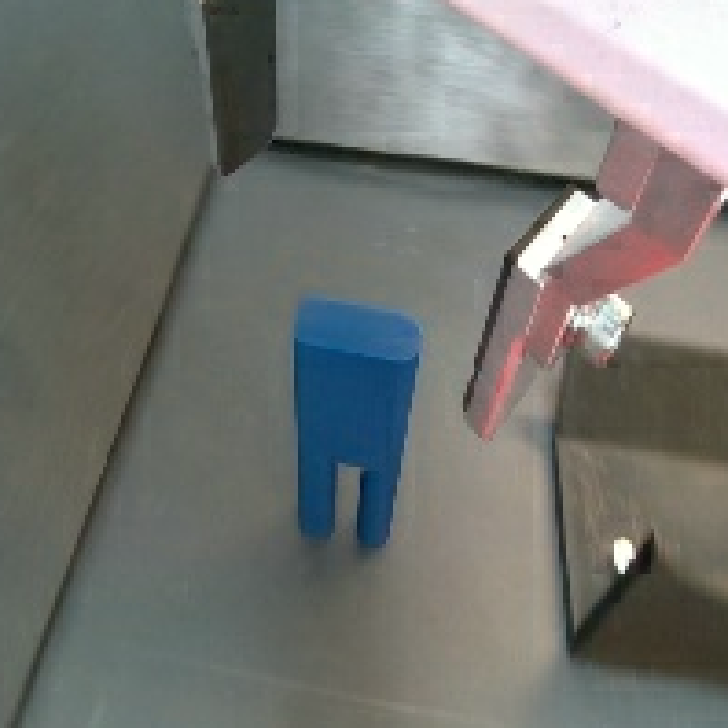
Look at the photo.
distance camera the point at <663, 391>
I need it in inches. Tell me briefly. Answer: Measured from the camera, the point at <663, 391> is 10.8in away.
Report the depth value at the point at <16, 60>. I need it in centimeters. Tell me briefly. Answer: The range from the camera to the point at <16, 60> is 26.1cm.
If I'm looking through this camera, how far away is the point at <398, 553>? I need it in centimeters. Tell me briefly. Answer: The range from the camera to the point at <398, 553> is 25.3cm.
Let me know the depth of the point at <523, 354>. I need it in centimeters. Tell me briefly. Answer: In camera coordinates, the point at <523, 354> has a depth of 11.7cm.
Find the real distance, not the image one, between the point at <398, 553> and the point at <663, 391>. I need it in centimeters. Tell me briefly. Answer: From the point at <398, 553> to the point at <663, 391> it is 13.4cm.
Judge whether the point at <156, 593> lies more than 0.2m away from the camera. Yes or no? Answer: Yes
